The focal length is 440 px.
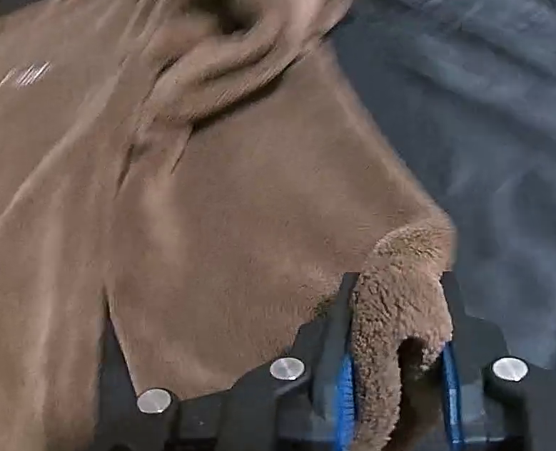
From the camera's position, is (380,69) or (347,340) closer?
(347,340)

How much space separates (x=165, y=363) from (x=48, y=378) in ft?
0.19

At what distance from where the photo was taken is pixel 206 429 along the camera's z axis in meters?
0.07

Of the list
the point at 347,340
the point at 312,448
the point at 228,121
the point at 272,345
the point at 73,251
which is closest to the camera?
the point at 312,448

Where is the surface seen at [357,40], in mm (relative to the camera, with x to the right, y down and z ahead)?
(53, -131, 288)

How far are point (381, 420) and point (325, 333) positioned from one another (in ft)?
0.07

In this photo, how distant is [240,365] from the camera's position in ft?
0.52

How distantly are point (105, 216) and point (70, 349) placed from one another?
69 millimetres

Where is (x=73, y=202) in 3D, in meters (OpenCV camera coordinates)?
(-0.108, -0.008, 0.211)

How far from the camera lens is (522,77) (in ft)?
0.79

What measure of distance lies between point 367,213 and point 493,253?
0.06 metres

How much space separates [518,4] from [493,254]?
25.4 centimetres

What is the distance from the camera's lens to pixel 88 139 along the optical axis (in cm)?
22.8

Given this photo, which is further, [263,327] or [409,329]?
[263,327]

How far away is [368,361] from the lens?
3.50 inches

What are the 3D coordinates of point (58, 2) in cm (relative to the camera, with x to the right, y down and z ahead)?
(-28.4, -24.5, 43.3)

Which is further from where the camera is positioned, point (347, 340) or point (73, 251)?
point (73, 251)

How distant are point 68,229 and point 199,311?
85 millimetres

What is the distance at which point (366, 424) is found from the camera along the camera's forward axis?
3.43 inches

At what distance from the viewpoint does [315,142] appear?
0.21m

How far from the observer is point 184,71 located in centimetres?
23.5

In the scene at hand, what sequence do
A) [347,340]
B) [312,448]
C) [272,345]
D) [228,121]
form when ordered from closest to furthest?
1. [312,448]
2. [347,340]
3. [272,345]
4. [228,121]

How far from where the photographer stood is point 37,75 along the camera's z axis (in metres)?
0.33
